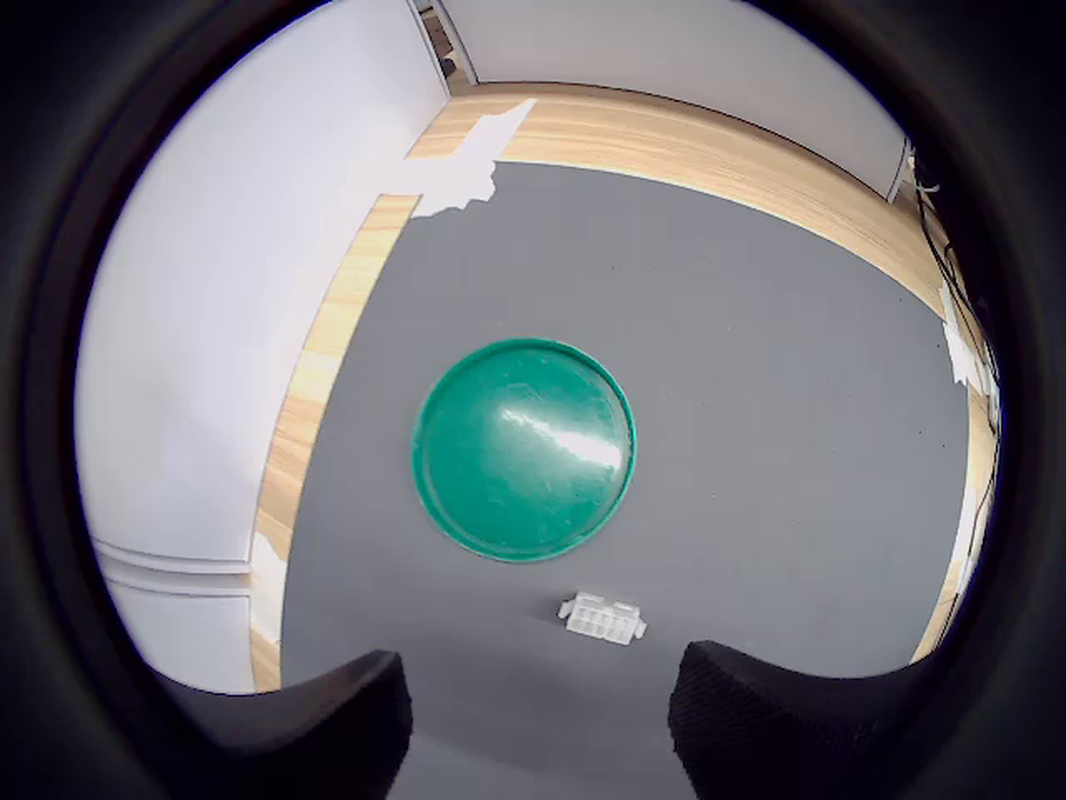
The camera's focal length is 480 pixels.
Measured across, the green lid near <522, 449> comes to 0.09 m.
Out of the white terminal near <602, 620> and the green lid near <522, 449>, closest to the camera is the white terminal.
